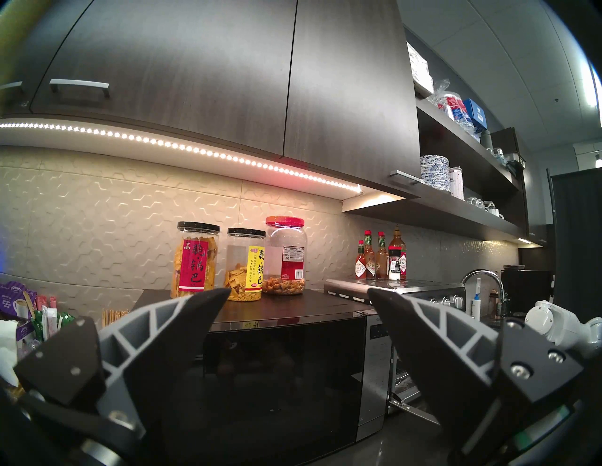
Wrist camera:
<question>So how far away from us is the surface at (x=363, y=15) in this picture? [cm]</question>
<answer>about 61.2 centimetres</answer>
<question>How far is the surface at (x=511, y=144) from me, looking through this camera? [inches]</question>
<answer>about 58.6 inches</answer>
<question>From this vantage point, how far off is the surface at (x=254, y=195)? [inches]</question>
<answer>about 30.2 inches</answer>
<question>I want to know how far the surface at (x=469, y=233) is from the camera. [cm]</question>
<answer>about 133.4 centimetres</answer>
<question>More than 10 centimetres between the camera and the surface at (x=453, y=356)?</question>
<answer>no</answer>
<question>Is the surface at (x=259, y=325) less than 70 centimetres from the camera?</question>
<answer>yes</answer>
